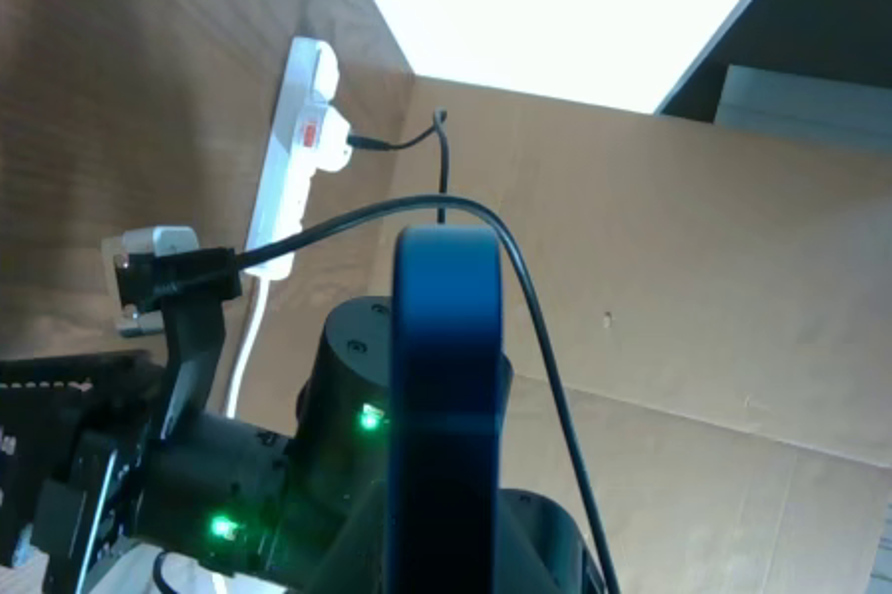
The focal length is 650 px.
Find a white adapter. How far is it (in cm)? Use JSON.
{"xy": [306, 148], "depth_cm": 52.7}
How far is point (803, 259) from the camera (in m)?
0.852
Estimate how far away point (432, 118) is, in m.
0.967
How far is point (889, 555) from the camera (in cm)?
256.4
